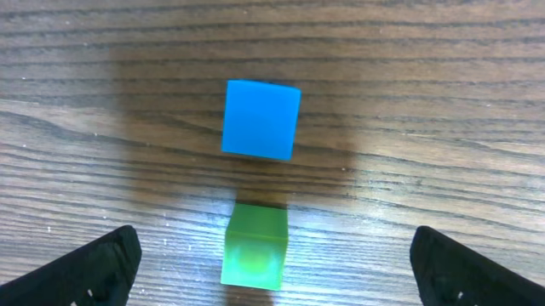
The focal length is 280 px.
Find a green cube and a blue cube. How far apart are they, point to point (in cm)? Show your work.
Green cube: pixel (255, 246), depth ≈ 11.4 cm
Blue cube: pixel (261, 119), depth ≈ 10.1 cm
Offset across the image ≈ 5.0 cm
Depth offset = 11.4 - 10.1 = 1.3 cm
Distance = √(offset across the image² + depth offset²) = √(5.0² + 1.3²) = 5.2 cm
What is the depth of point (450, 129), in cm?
12.6
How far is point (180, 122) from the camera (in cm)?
12.7
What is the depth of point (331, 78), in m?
0.122
